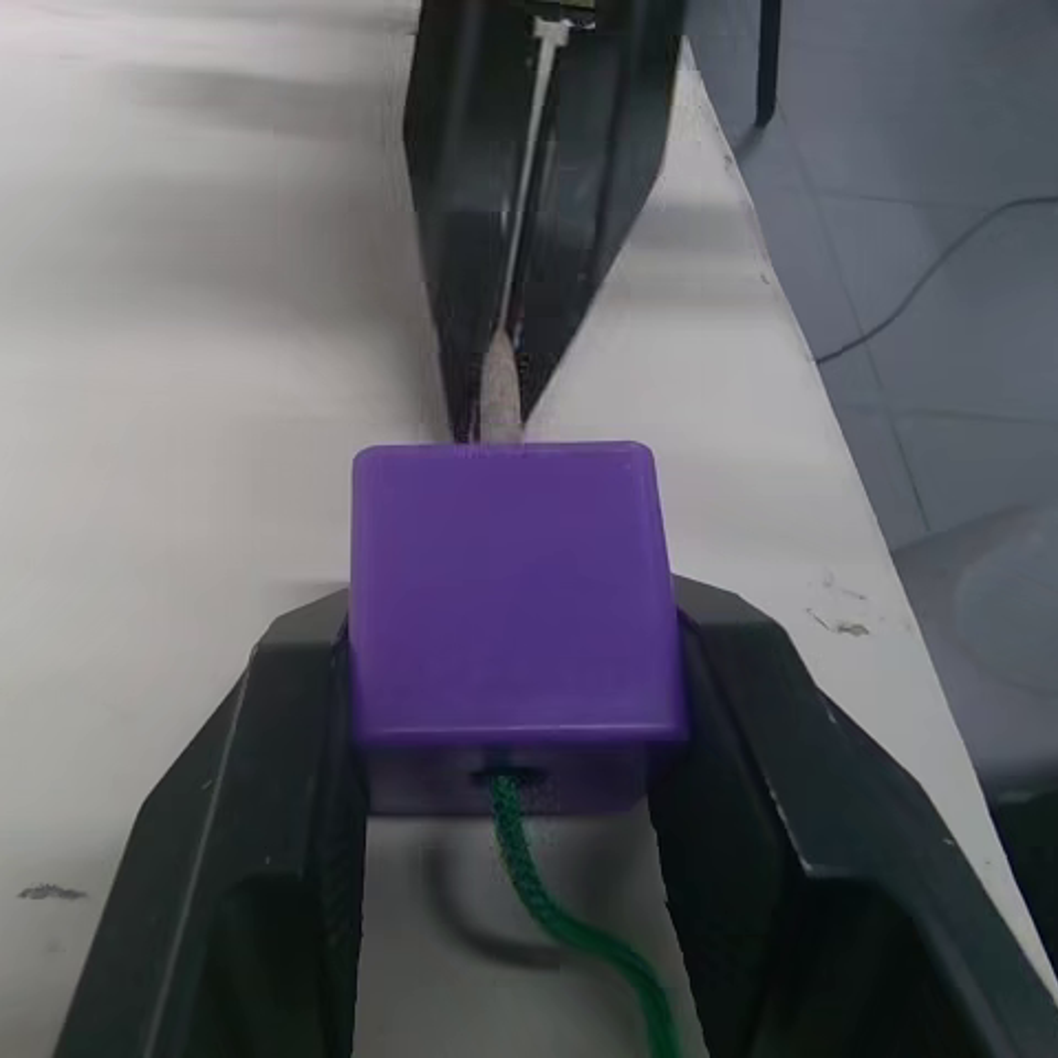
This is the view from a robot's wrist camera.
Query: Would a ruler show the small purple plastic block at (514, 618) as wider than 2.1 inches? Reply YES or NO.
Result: NO
